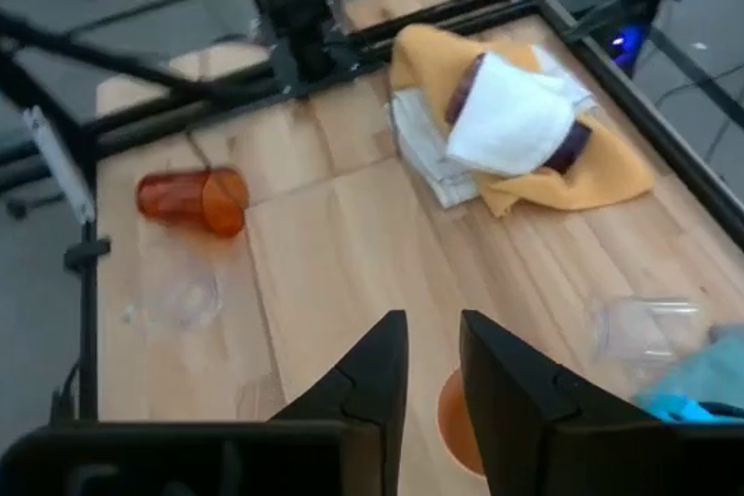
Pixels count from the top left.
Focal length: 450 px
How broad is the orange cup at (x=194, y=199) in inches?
The orange cup at (x=194, y=199) measures 2.6 inches across.

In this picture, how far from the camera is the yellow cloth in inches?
In this image, the depth of the yellow cloth is roughly 21.2 inches.

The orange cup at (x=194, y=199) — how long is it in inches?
The overall length of the orange cup at (x=194, y=199) works out to 5.5 inches.

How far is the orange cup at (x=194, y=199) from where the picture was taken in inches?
Along the camera's viewing axis, the orange cup at (x=194, y=199) is 20.5 inches out.

